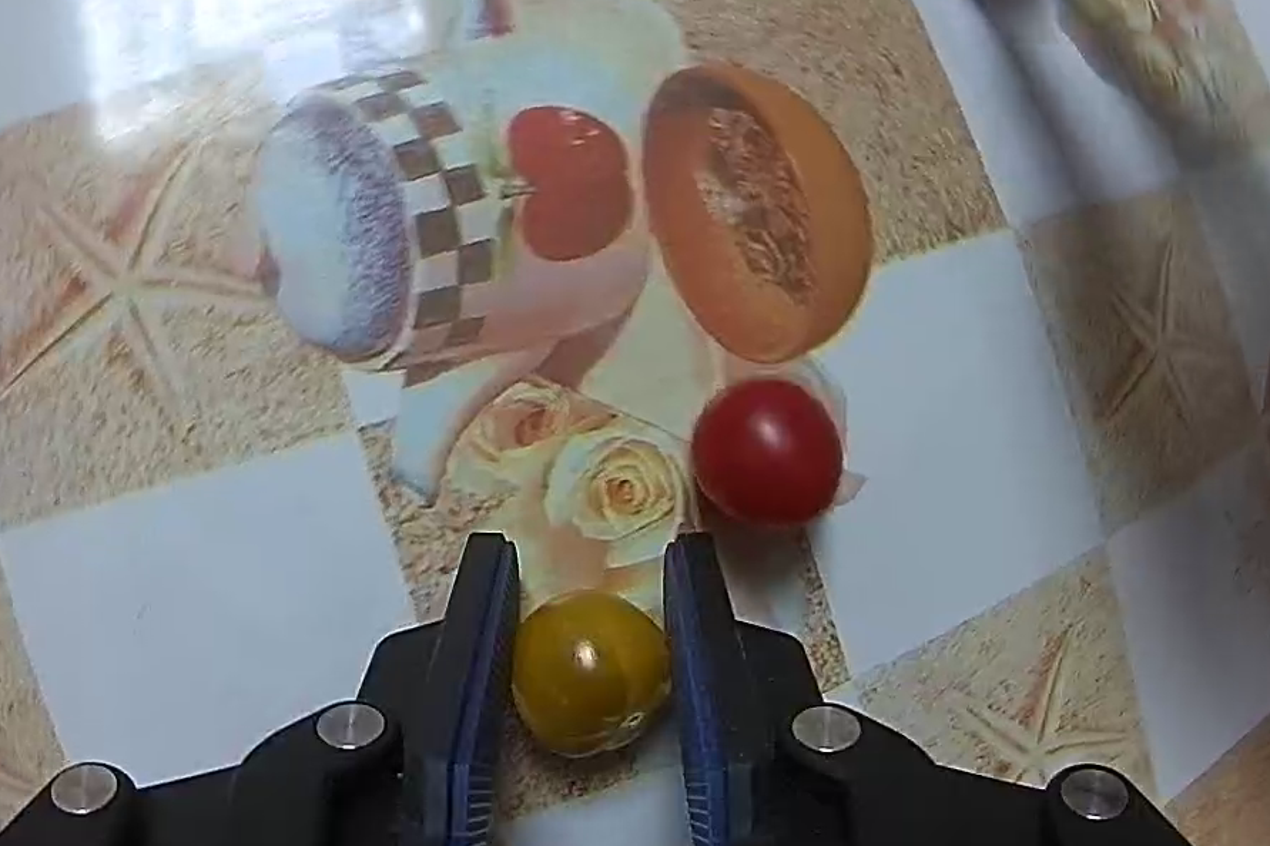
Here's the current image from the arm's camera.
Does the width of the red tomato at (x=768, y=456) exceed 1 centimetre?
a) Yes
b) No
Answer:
a
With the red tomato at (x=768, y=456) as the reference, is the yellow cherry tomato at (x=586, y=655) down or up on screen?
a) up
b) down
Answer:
b
